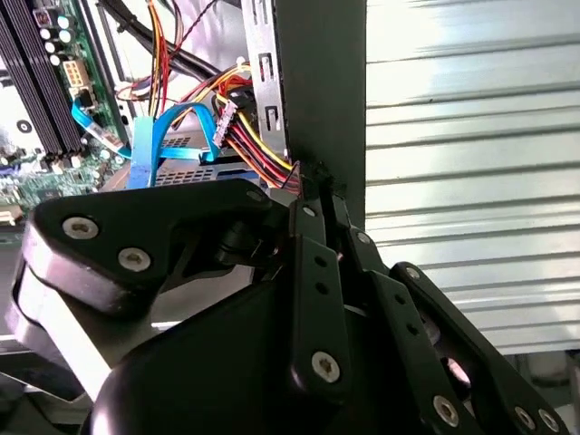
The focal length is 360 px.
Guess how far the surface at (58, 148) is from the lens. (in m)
Around 0.322 metres.
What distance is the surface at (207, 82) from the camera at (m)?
Looks like 0.248 metres.
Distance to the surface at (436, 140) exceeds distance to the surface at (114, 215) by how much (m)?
0.276 metres.
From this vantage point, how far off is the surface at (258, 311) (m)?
I'd estimate 0.078 metres.
